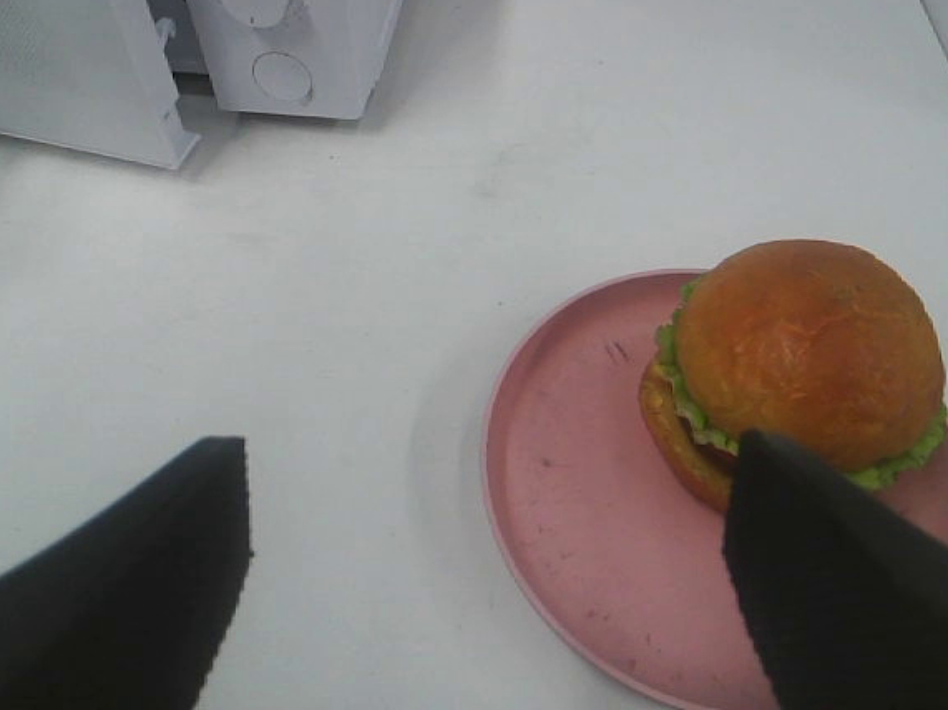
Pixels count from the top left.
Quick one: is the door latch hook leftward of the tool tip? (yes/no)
yes
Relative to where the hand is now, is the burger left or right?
right
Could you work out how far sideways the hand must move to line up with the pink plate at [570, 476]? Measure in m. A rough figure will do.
0.04 to the right
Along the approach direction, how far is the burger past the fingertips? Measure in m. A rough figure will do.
0.18
